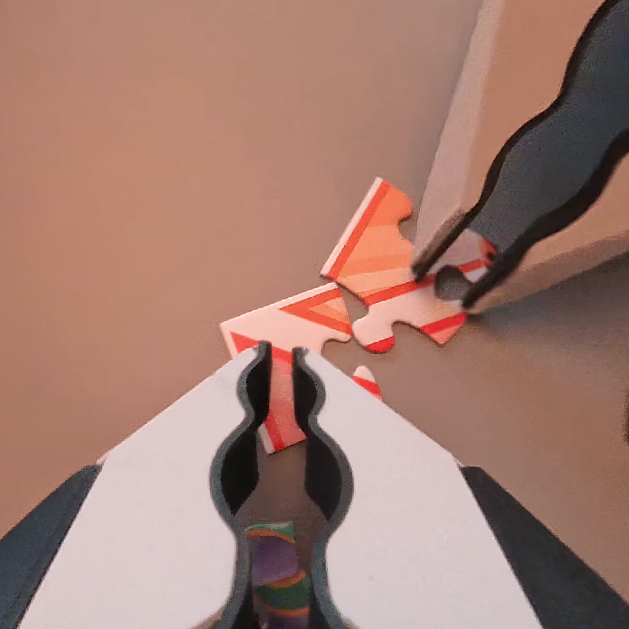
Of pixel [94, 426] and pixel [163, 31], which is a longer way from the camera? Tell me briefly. Pixel [163, 31], by depth.
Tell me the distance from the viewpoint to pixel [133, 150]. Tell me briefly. 17.0 centimetres or so.
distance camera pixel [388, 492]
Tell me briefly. Somewhere near 8.7 centimetres.
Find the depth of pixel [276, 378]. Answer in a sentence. It's 15.3 centimetres away.
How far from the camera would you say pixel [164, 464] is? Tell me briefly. 9.1 centimetres from the camera.
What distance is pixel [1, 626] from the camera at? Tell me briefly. 6.2 centimetres or so.
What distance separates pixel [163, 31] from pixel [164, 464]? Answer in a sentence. I get 13.8 centimetres.
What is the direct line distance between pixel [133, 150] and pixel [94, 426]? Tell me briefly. 7.8 centimetres or so.
